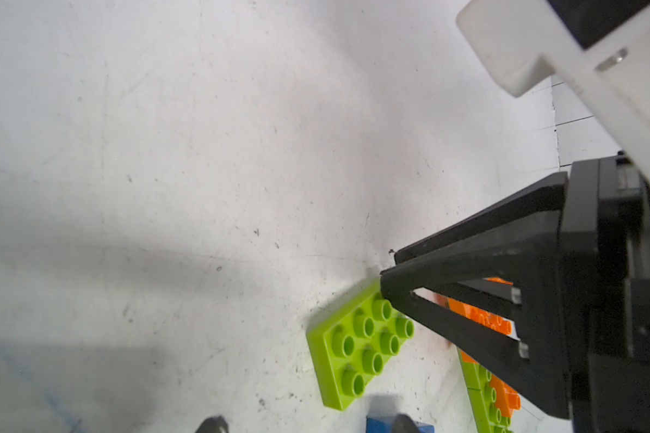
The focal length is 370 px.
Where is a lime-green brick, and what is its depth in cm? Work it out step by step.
Location: (359, 338)
Edges: (330, 316), (377, 374)
Size in the image = sqrt((377 - 330)^2 + (374 - 316)^2) = 75 px
Real size: about 3.3 cm
Depth = focal length * real size / size in the image = 370 * 3.3 / 75 = 16.3 cm
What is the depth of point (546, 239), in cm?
11.3
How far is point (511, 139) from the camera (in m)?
0.440
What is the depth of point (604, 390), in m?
0.097
